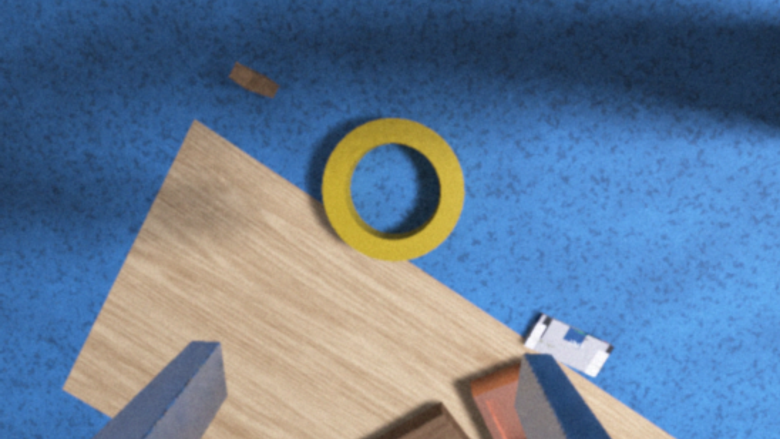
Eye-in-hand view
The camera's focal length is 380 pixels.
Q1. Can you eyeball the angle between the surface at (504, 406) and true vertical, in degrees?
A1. 90

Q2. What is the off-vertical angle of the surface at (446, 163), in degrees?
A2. 90

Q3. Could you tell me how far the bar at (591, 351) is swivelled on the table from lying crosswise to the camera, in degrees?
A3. 24

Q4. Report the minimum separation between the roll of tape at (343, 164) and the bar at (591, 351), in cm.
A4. 11.2

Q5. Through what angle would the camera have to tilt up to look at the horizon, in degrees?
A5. 79

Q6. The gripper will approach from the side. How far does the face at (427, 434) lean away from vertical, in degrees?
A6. 89

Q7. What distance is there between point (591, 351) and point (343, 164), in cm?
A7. 26.8

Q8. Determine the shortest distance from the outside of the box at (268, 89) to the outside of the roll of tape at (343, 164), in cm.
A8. 6.8

